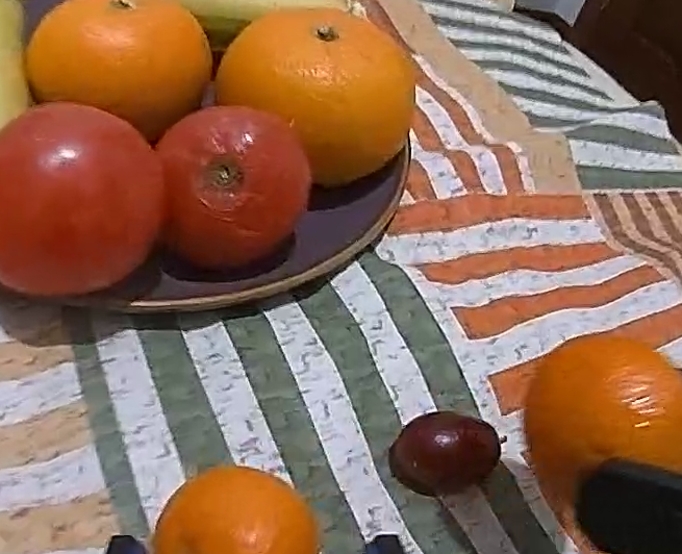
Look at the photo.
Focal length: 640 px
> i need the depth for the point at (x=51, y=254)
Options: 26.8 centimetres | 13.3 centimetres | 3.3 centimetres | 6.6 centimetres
13.3 centimetres
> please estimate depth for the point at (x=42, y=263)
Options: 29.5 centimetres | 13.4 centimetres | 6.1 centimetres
13.4 centimetres
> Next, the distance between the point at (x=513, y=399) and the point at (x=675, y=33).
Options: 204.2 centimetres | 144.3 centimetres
204.2 centimetres
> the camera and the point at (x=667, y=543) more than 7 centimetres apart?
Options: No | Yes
Yes
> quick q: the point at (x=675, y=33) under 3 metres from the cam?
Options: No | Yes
Yes
